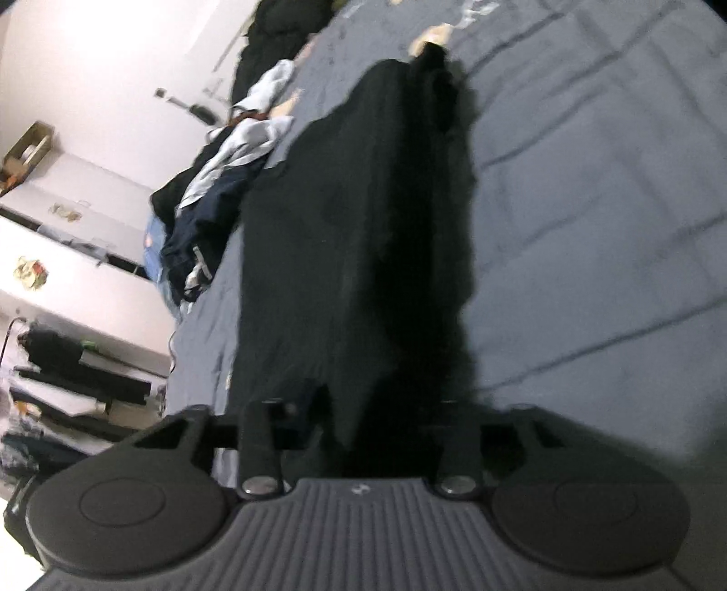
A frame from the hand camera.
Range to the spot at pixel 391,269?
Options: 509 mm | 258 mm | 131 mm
131 mm
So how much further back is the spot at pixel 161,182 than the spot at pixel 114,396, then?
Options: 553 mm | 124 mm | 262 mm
553 mm
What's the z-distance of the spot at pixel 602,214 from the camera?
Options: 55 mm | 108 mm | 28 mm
108 mm
